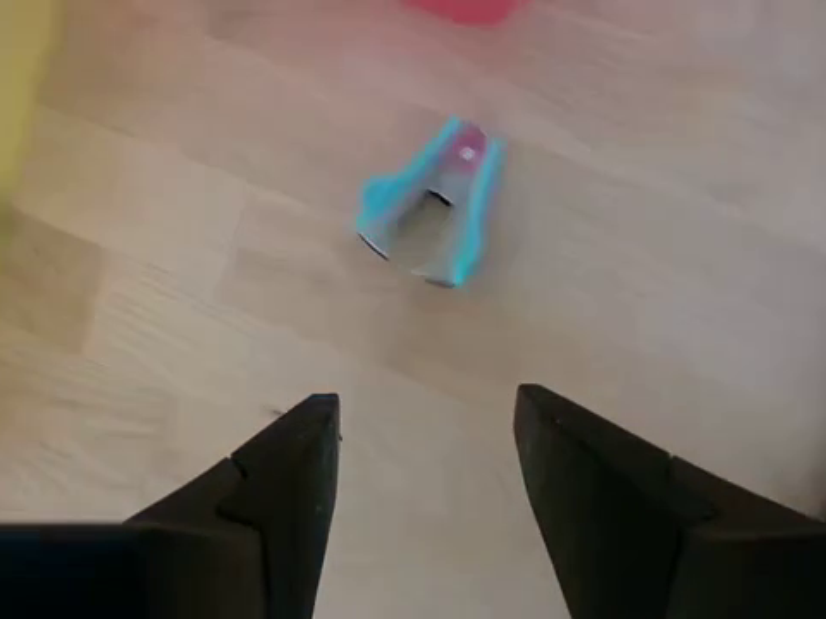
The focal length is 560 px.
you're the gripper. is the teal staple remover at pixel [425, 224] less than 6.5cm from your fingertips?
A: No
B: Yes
A
